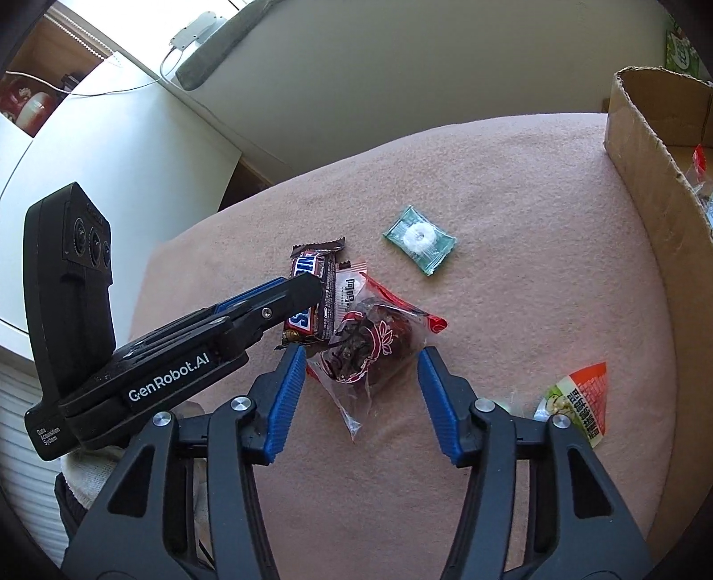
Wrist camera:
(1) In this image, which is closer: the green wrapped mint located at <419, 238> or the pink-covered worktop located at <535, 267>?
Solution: the pink-covered worktop
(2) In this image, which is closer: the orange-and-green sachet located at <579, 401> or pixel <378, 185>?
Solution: the orange-and-green sachet located at <579, 401>
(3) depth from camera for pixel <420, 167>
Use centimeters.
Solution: 17.4 centimeters
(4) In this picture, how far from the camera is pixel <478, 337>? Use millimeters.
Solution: 121 millimeters
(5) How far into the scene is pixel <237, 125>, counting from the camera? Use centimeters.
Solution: 57.4 centimeters
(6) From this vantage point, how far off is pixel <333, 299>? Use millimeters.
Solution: 166 millimeters
